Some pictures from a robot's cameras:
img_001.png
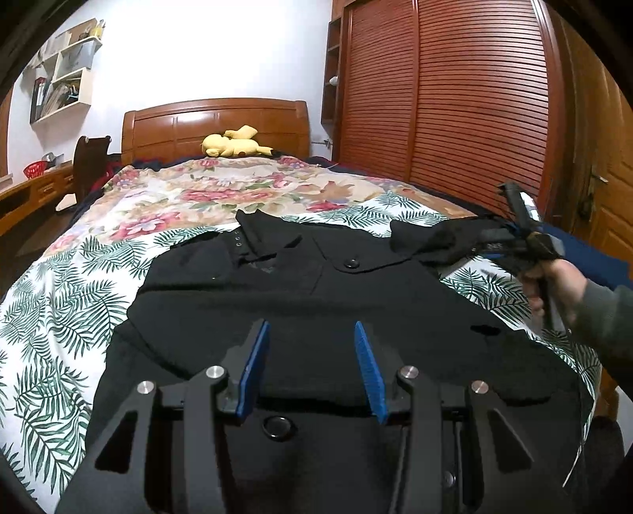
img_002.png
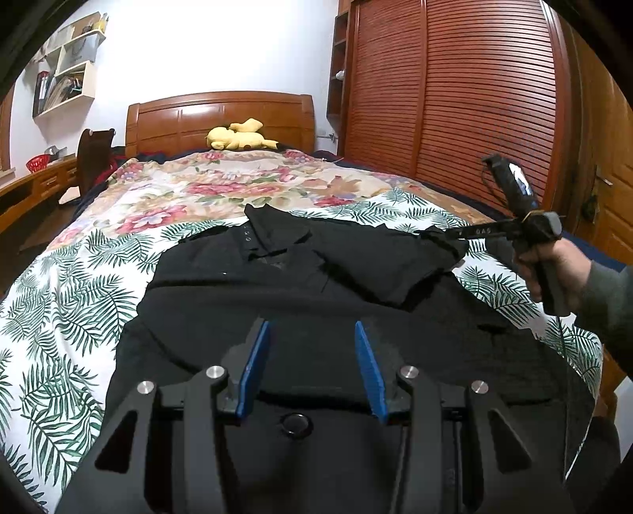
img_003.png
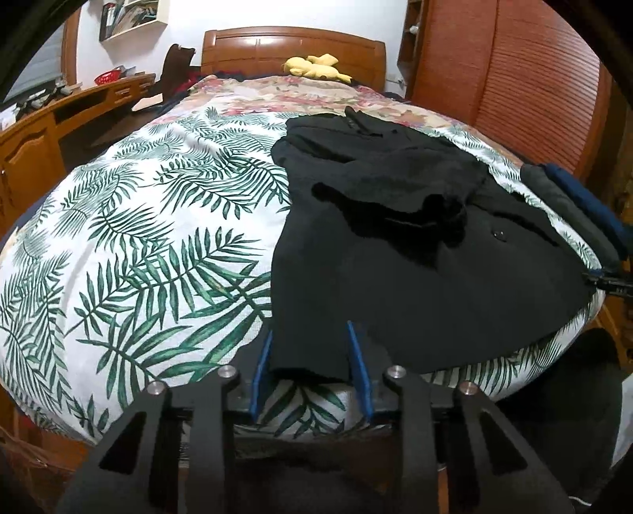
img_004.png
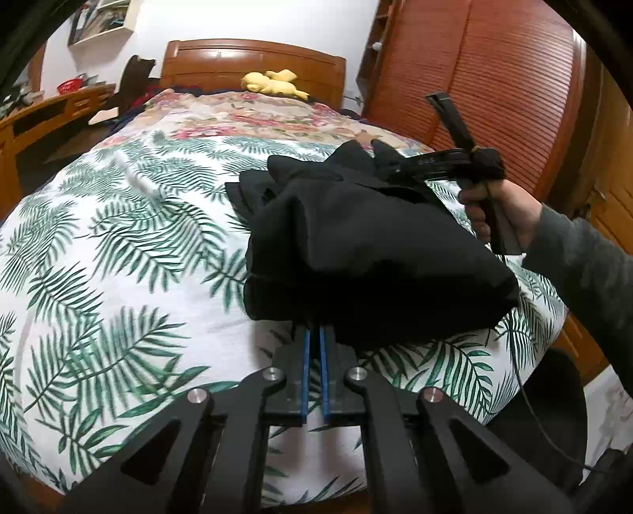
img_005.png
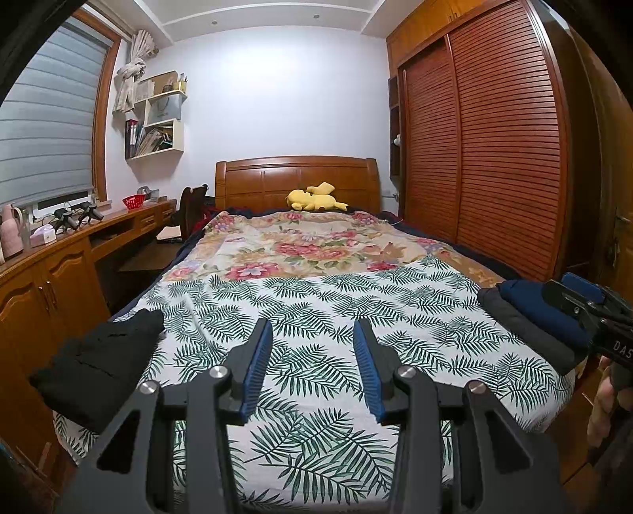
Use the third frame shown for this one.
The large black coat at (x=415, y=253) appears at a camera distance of 0.17 metres.
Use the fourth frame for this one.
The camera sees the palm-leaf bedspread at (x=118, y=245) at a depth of 0.19 metres.
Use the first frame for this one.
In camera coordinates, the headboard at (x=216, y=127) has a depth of 1.46 metres.
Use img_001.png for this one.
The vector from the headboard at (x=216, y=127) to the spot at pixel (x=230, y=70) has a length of 0.52 metres.
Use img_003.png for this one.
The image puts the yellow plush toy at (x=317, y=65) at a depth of 1.33 metres.
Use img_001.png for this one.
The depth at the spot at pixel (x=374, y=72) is 1.12 metres.
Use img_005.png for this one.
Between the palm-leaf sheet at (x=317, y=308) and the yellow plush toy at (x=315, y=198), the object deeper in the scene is the yellow plush toy.
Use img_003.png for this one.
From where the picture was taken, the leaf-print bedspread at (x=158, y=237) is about 0.17 metres away.
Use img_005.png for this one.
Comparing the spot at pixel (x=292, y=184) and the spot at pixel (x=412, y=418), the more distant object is the spot at pixel (x=292, y=184).
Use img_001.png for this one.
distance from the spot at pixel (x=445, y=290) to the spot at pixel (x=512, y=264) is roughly 0.21 metres
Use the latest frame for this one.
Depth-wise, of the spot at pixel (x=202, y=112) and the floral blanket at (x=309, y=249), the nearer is the floral blanket at (x=309, y=249).
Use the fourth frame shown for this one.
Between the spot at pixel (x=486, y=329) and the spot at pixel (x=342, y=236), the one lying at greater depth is the spot at pixel (x=486, y=329).
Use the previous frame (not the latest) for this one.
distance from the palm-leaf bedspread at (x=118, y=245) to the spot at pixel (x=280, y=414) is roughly 0.24 metres
